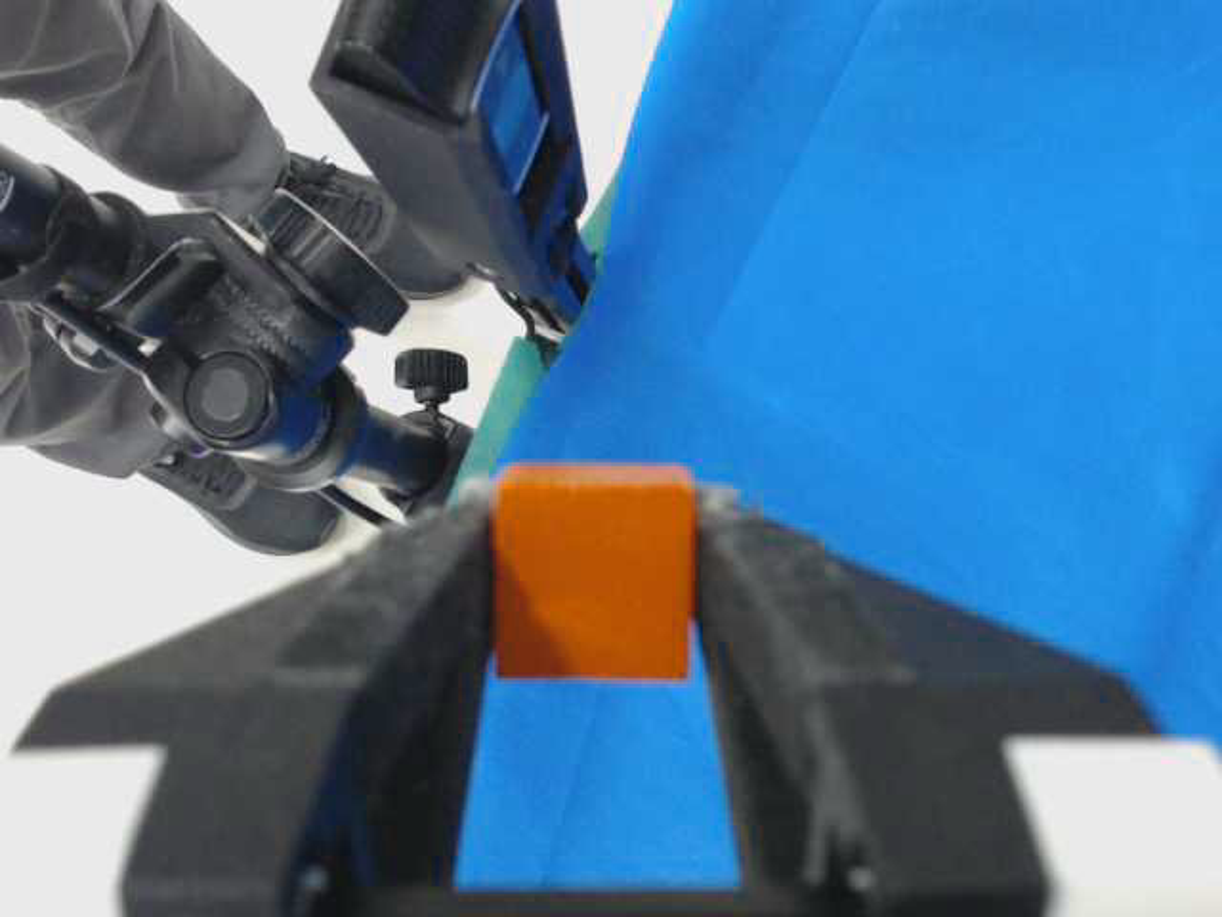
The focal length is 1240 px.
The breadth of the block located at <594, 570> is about 2.3 cm.
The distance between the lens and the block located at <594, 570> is 14.1 cm.
